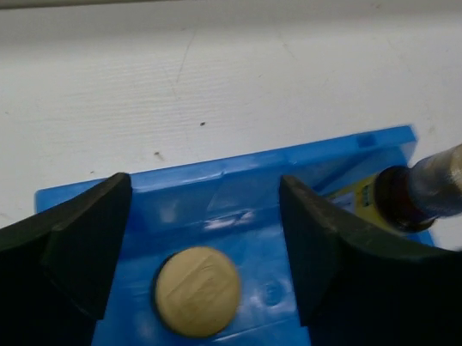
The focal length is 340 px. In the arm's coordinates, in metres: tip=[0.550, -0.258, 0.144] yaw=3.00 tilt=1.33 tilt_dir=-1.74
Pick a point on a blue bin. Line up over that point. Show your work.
Blue bin: pixel (218, 204)
Going straight down, the gripper lands at: (187, 231)
Offset right in the picture ≈ 0.017 m
Offset up in the picture ≈ 0.008 m
Picture right, in the arm's axes = (cos(yaw), sin(yaw)) = (cos(3.00), sin(3.00)) = (-0.990, 0.141)
Picture up, in the arm's axes = (-sin(yaw), cos(yaw)) = (-0.141, -0.990)
Move = offset right × picture right + offset up × picture up = 0.017 × (-0.990, 0.141) + 0.008 × (-0.141, -0.990) = (-0.018, -0.006) m
Target = tip + move = (0.550, -0.258) + (-0.018, -0.006) = (0.532, -0.264) m
Distance to move = √((-0.018)² + (-0.006)²) = 0.019 m
Lined up to begin with (within 0.02 m)? 0.019 < 0.02, so yes
